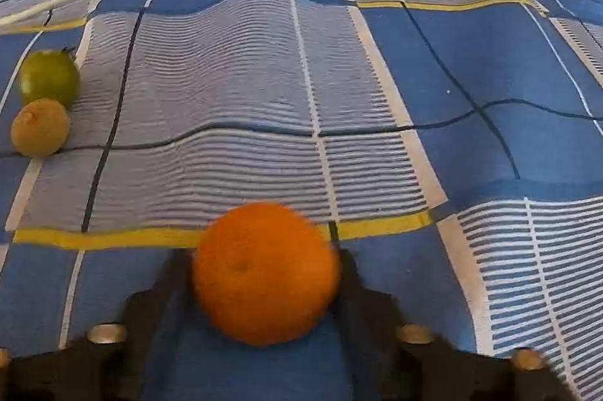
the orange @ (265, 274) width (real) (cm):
3.9
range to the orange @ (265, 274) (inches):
3.6
